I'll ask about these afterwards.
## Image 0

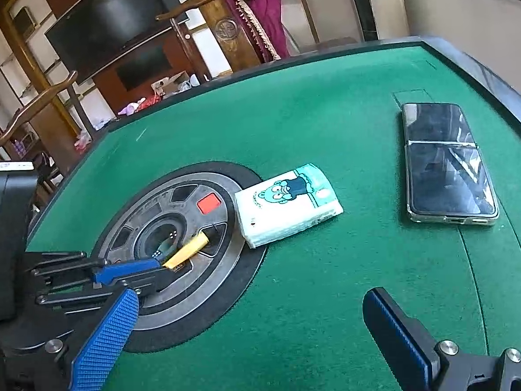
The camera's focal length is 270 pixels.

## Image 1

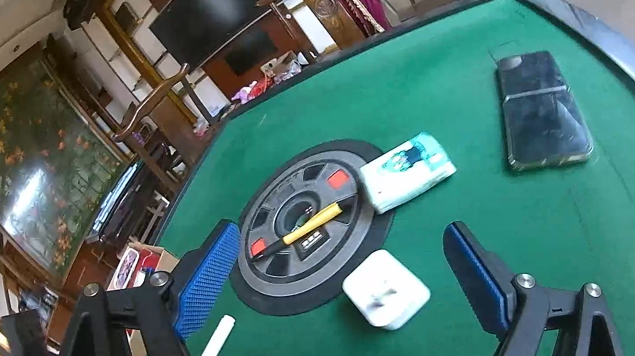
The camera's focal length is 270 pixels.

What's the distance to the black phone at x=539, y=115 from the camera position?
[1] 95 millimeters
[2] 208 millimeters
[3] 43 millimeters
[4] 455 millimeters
[2]
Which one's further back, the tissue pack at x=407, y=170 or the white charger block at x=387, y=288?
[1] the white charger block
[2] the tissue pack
[2]
